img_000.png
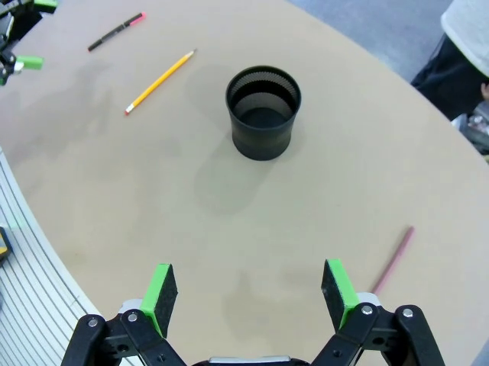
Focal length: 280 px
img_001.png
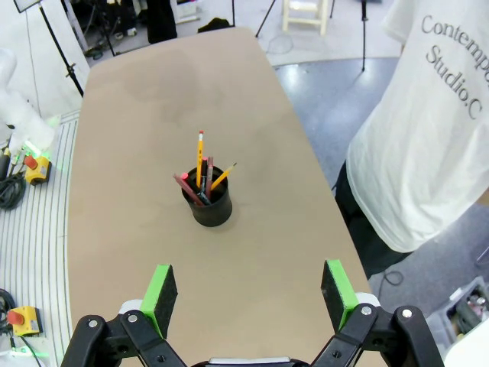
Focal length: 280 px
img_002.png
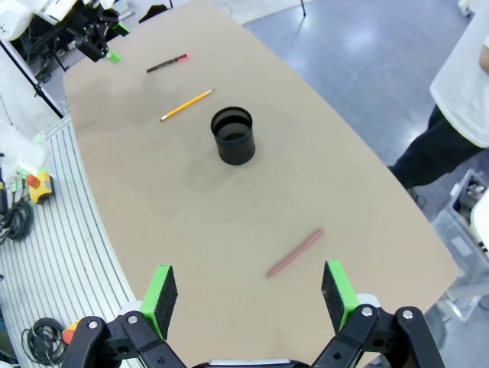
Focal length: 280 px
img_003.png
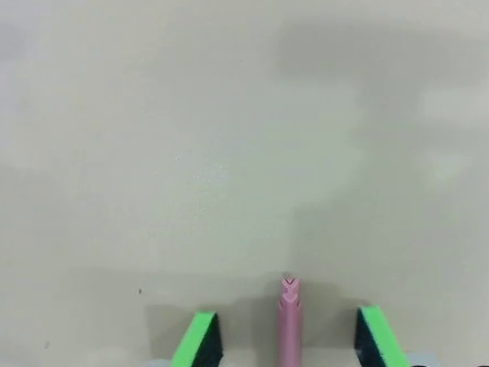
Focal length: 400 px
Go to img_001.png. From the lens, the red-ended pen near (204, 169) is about 49.5 centimetres away.
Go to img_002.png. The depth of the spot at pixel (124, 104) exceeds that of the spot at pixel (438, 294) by 24.5 centimetres.
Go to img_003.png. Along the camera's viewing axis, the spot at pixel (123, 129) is 14.4 centimetres out.
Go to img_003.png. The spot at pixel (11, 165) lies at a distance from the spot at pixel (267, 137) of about 10.7 centimetres.
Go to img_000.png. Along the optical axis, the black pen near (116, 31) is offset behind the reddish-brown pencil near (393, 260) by 11.1 centimetres.
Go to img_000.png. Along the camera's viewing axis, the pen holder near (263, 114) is 38.3 centimetres out.
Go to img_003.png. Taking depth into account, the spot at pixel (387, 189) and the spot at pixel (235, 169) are 5.5 centimetres apart.
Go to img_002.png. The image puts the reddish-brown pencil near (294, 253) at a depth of 51.2 centimetres.
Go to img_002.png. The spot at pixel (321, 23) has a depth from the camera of 212.6 centimetres.
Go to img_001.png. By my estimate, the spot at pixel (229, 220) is 55.3 centimetres from the camera.
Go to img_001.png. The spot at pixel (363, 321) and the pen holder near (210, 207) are 40.5 centimetres apart.
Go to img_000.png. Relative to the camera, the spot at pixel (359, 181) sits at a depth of 36.1 centimetres.
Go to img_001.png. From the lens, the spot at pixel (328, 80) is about 210.9 centimetres away.
